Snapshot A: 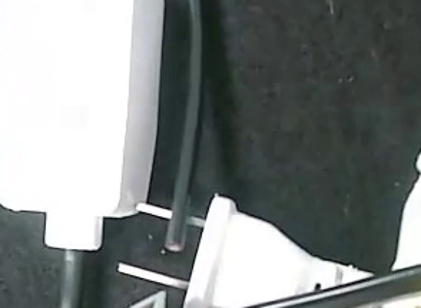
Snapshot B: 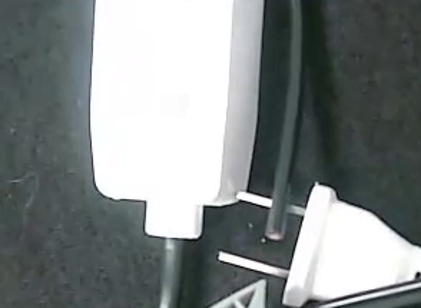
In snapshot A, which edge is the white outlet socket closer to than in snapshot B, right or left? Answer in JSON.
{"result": "left"}
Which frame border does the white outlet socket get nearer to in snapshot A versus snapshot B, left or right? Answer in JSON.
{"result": "left"}
